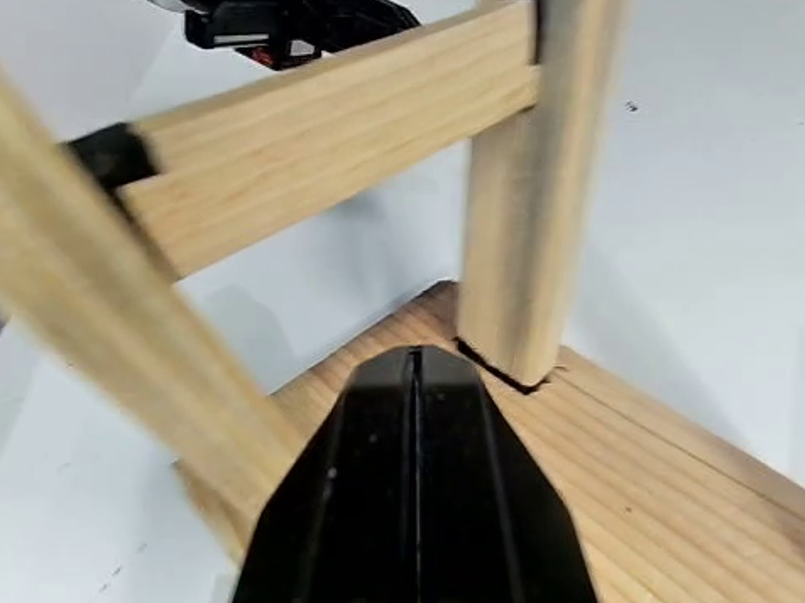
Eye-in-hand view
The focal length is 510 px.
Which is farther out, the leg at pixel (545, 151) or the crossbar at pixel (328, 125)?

the leg

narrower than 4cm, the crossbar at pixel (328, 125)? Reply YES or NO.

YES

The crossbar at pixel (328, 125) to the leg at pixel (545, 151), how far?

6.5cm

